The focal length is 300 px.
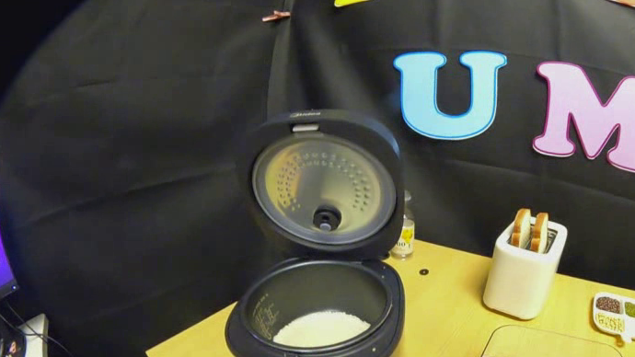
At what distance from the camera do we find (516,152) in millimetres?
623

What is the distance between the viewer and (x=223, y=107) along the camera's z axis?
0.982 m

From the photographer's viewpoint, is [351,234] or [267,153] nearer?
[267,153]

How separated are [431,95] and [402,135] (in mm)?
162

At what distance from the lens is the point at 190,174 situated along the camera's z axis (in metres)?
0.919

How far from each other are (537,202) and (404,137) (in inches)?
17.03

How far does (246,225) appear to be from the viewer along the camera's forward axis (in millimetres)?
1058

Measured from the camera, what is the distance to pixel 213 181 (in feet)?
3.196

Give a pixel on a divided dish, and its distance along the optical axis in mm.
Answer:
(623,316), 278 mm

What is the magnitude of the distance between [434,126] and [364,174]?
503 mm

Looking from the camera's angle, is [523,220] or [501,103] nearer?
[523,220]

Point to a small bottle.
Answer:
(406, 237)

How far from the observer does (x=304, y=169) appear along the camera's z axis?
39.9 centimetres

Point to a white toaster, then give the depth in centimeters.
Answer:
[523, 278], 38.5 centimeters

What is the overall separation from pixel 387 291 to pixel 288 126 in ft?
0.869

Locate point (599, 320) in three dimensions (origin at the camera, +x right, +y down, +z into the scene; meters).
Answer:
(0.526, 0.288, 0.299)

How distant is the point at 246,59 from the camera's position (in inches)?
39.98

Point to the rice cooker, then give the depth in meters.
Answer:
(316, 335), 0.391 meters

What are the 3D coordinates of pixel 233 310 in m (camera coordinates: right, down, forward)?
(-0.127, 0.190, 0.355)

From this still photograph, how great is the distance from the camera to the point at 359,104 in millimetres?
931
